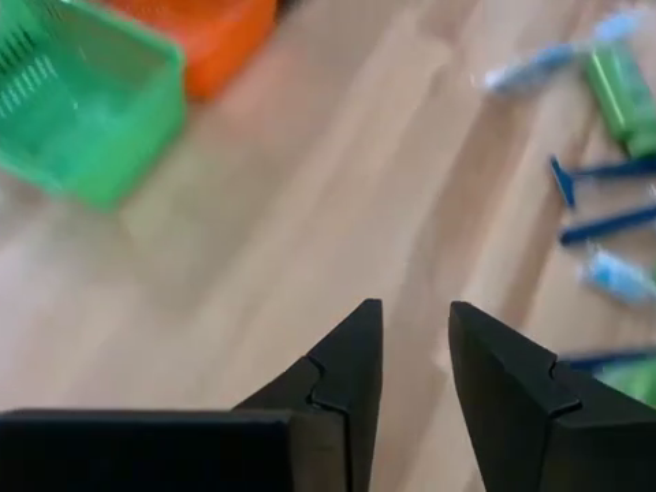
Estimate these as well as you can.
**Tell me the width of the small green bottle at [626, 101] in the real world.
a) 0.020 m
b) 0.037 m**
b)

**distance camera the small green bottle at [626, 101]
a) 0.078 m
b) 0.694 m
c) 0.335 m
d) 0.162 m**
c)

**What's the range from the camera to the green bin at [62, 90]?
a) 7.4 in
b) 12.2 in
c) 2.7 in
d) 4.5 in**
b)

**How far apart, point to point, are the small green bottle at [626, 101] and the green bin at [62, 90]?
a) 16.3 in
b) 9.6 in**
a)

